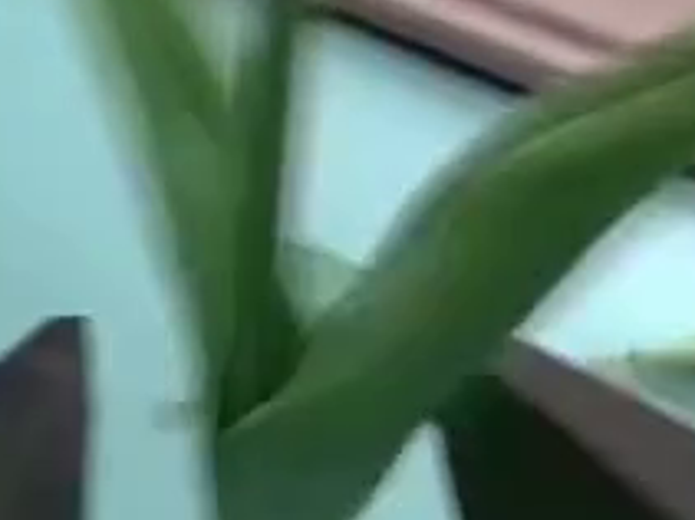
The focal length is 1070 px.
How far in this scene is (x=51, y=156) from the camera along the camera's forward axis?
460mm

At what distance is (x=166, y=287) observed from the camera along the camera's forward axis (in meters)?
0.417

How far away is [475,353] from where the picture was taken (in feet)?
0.307

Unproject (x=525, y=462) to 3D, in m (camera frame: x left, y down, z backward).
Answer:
(-0.014, 0.016, -0.090)

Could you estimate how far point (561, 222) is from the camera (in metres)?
0.087

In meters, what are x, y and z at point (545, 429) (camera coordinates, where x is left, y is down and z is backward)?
(-0.014, 0.013, -0.085)

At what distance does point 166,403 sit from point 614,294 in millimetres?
181

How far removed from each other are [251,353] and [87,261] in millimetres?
333

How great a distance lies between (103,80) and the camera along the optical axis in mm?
499

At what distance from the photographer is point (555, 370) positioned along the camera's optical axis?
3.71 inches

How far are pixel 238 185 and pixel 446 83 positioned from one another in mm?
428

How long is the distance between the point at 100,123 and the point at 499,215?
0.413m

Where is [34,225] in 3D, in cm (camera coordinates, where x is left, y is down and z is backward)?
(13.1, -1.4, -43.2)

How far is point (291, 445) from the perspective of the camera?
101 millimetres

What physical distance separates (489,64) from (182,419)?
0.771ft

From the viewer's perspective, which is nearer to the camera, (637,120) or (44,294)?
(637,120)

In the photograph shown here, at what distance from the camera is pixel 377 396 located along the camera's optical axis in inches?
3.78

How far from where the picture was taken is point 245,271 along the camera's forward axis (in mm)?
101

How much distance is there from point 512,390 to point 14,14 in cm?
49.1
